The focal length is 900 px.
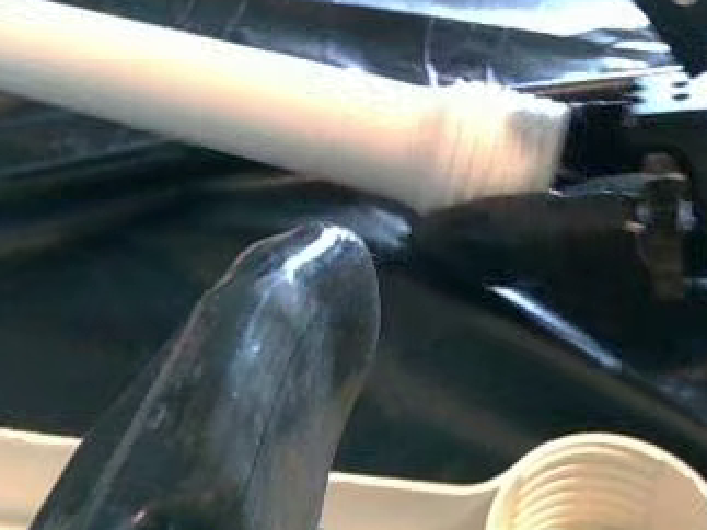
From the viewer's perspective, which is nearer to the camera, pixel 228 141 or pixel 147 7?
pixel 228 141

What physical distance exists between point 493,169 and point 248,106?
0.08m

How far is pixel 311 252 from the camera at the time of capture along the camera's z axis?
3.69 inches

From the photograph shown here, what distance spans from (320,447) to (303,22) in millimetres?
365

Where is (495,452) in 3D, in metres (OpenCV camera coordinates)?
(0.038, 0.049, 0.239)

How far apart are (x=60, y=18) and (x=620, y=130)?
18.7cm

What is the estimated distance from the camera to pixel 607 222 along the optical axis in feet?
0.79

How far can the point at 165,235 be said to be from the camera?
0.31 meters

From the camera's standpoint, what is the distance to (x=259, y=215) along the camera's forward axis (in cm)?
31.9

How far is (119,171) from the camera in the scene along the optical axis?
1.099ft

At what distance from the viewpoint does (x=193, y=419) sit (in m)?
0.07

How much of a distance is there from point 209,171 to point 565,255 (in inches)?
5.70

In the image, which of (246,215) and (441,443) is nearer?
(441,443)

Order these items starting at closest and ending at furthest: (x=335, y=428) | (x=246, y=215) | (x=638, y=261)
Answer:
(x=335, y=428)
(x=638, y=261)
(x=246, y=215)

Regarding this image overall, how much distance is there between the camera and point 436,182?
0.26m

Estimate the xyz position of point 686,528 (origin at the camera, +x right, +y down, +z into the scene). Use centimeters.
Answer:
(7.7, 6.1, 20.5)

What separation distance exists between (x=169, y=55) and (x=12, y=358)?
10.1 cm

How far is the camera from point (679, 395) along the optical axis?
0.25 m

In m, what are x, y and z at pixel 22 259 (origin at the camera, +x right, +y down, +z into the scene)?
(-0.104, -0.003, 0.303)

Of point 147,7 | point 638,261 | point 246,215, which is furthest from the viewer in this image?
point 147,7

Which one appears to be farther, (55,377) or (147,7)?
(147,7)

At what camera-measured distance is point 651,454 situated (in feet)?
0.69

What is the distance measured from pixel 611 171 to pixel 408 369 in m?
0.08
